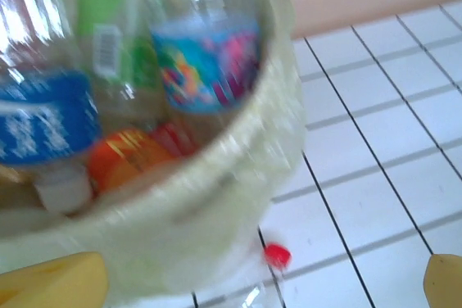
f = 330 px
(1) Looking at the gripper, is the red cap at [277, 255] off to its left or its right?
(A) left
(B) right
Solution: (B)
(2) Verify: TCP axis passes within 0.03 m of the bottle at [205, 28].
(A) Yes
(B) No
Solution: (B)
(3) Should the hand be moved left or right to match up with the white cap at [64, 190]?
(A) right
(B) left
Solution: (B)
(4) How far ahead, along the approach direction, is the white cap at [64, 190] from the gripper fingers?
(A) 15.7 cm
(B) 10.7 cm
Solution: (B)
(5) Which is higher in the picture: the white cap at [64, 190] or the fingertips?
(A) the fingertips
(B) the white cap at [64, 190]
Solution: (B)
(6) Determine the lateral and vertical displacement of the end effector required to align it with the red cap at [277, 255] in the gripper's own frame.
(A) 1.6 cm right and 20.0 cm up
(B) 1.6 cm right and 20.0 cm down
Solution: (B)
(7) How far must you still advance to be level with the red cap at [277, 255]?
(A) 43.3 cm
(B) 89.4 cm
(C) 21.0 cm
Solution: (C)
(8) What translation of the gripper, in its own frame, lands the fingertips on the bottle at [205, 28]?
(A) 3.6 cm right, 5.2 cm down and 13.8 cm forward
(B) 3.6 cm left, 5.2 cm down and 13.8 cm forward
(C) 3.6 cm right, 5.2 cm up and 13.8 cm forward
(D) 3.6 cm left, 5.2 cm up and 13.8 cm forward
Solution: (D)
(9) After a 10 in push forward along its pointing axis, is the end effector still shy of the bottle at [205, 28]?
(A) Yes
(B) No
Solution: (B)
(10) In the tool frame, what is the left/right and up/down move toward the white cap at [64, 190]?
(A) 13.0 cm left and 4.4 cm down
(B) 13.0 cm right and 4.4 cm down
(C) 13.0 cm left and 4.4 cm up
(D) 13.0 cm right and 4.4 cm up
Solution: (A)
